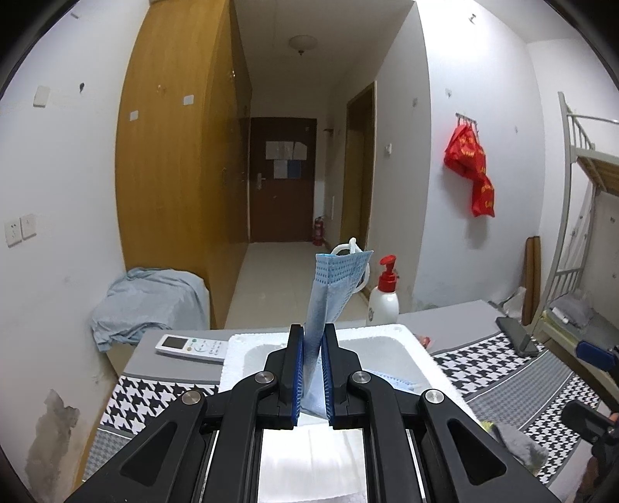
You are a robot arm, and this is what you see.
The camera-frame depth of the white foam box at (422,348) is 0.198m.
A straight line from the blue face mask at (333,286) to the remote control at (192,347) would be 0.389m long.
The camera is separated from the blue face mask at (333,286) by 0.106m.
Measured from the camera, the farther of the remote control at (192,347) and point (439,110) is point (439,110).
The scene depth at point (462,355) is 0.396m.
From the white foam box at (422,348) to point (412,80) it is 1.720m.
